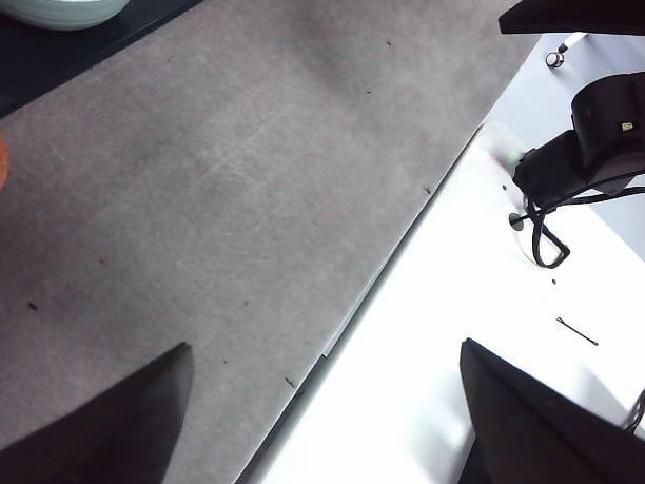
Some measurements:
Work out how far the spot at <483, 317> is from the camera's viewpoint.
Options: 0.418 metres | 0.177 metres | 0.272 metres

0.418 metres

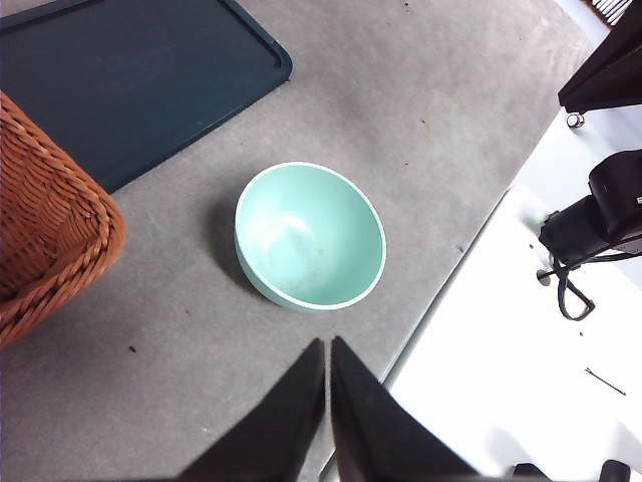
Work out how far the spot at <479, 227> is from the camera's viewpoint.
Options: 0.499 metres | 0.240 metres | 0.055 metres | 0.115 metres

0.499 metres

